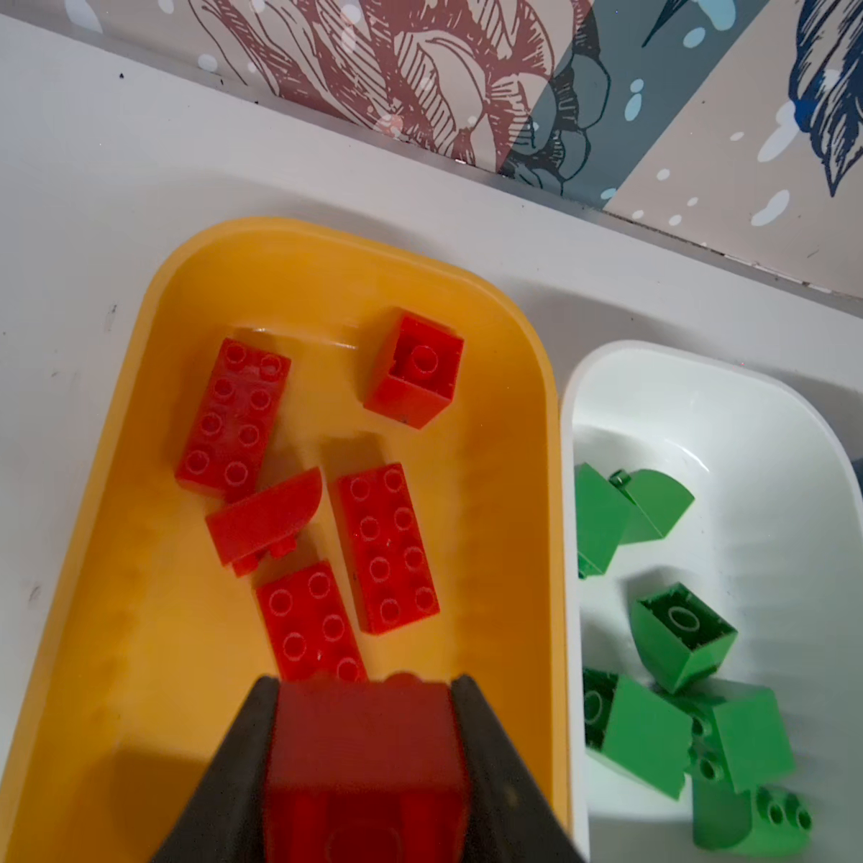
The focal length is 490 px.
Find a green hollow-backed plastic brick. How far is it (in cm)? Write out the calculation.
Location: (683, 636)
Opposite edges: (639, 656), (716, 613)
Span in the image = √((716 - 639)² + (656 - 613)²) = 88 px
Real span ≈ 4.2 cm
Distance from the camera = focal length · real span / span in the image = 490 · 4.2 / 88 = 23.4 cm
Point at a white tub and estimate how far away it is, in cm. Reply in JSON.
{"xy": [769, 546], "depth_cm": 25.8}
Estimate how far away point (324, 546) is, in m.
0.221
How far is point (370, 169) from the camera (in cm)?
29.8
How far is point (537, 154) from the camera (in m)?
0.339
